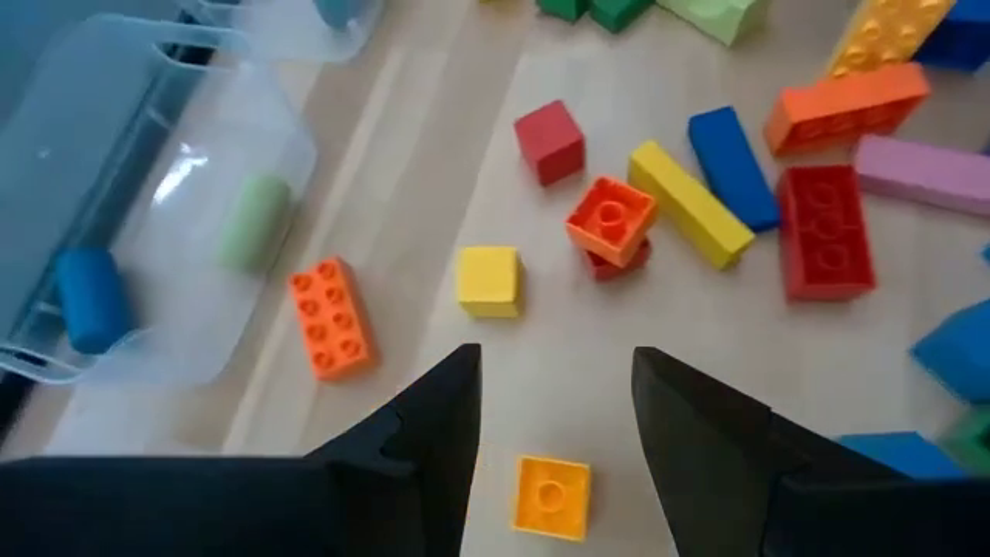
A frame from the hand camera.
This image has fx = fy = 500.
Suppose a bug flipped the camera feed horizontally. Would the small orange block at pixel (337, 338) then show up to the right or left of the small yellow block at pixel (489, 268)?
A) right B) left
A) right
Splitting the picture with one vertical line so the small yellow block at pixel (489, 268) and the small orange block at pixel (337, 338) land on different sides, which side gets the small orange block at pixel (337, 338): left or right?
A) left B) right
A) left
